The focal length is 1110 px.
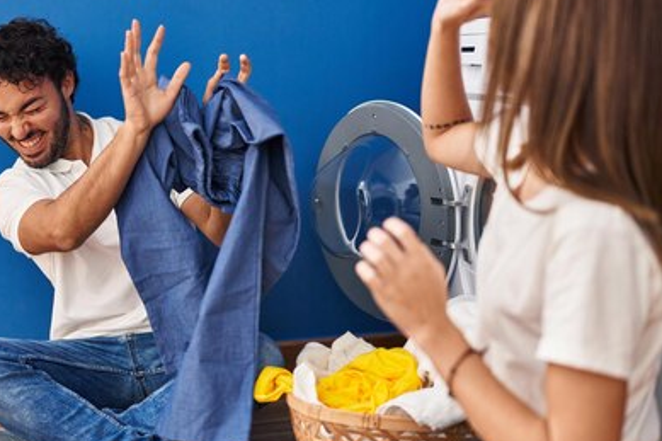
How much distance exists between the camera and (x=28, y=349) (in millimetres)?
2261

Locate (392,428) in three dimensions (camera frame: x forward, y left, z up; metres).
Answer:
(1.85, -0.10, -0.34)

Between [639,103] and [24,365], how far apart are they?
5.11ft

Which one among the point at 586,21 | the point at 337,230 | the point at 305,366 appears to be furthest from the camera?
the point at 337,230

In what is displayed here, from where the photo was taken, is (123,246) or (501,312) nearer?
(501,312)

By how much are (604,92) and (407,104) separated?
210cm

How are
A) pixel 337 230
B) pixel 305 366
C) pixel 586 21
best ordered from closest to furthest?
pixel 586 21 → pixel 305 366 → pixel 337 230

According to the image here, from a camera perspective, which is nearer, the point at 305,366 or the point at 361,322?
the point at 305,366

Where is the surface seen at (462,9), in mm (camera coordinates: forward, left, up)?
(1309, -154, 248)

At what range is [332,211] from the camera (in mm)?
2785

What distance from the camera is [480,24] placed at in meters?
2.39

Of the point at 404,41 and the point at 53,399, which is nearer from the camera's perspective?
the point at 53,399

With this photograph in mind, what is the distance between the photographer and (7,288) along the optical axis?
2838 millimetres

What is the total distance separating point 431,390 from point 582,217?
2.89ft

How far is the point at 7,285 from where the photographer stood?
112 inches

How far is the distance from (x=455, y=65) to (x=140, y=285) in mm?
1000

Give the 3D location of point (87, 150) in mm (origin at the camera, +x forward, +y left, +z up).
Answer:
(2516, 553, 159)

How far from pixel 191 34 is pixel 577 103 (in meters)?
2.00

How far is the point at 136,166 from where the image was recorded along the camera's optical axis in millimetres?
2165

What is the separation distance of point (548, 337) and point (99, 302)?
1.62 meters

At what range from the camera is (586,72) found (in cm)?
99

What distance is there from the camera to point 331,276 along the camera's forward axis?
3.08 meters

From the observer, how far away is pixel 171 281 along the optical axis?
7.18 ft
